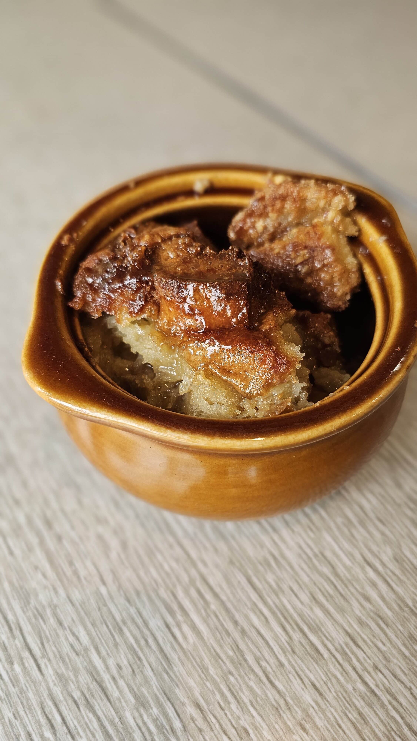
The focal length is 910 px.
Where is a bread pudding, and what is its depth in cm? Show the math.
Pixel: (227, 305)
Edges: (89, 347), (358, 265)
Span in the image = √((358 − 89)² + (347 − 265)²) = 281 px
Real span ≈ 8.2 cm
Depth = focal length × real span / span in the image = 910 × 8.2 / 281 = 26.6 cm
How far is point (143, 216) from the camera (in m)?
0.300
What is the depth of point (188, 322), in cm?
25.5
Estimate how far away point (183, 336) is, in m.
0.256
